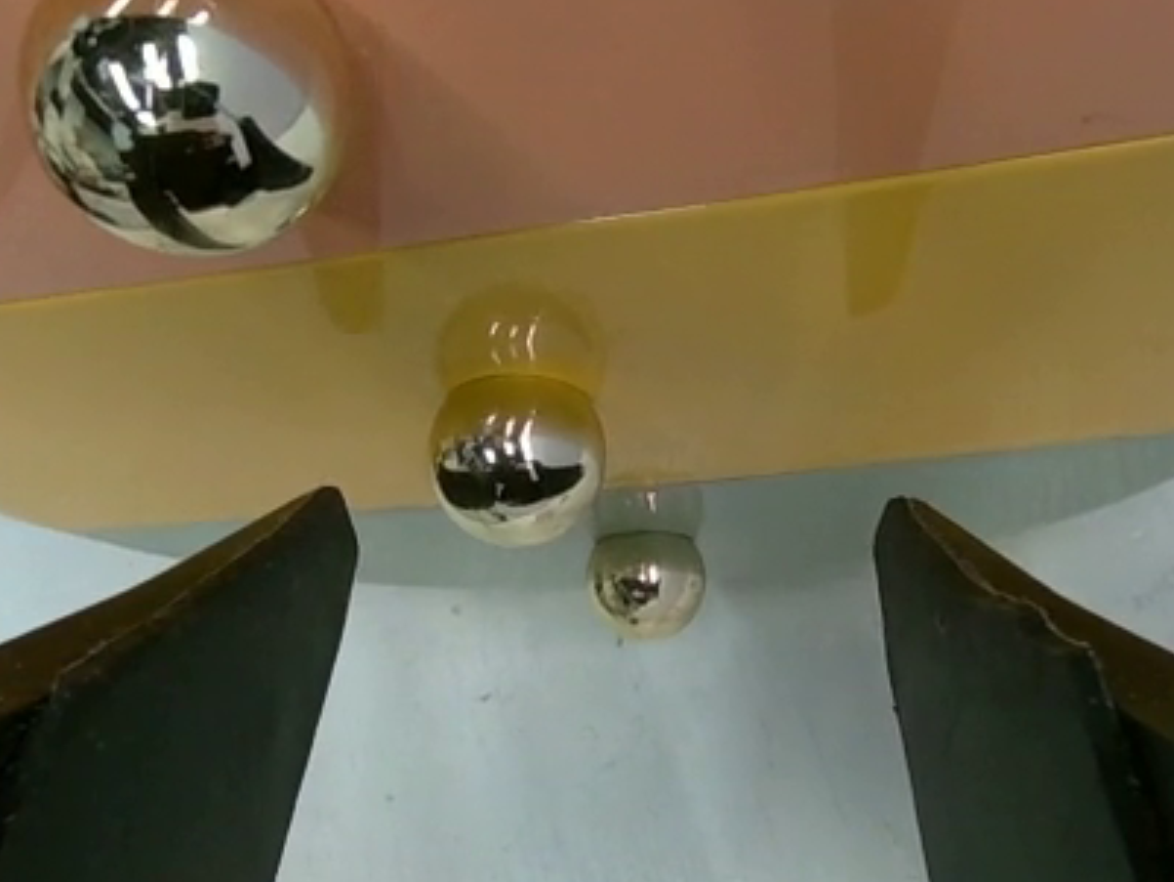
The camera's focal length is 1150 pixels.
From where this photo was taken, how far away is the shiny round knob @ (519, 446)? A rough figure will do. Write numbers in words.

One hundred forty millimetres.

width of the shiny round knob @ (519, 446)? A rough figure will do. Write numbers in words.

Twenty-one millimetres.

